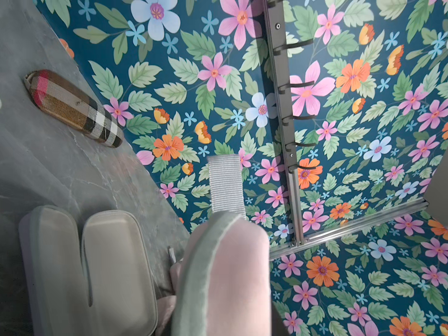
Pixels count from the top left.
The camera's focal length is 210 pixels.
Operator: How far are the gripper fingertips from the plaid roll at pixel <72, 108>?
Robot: 33.4 centimeters, roughly.
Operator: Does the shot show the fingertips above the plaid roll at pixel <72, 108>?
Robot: No.
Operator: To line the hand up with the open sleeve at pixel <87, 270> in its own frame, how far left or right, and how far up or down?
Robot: Move 18.6 centimeters left and 12.9 centimeters down.
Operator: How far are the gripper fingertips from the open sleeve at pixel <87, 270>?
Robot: 26.2 centimeters, roughly.
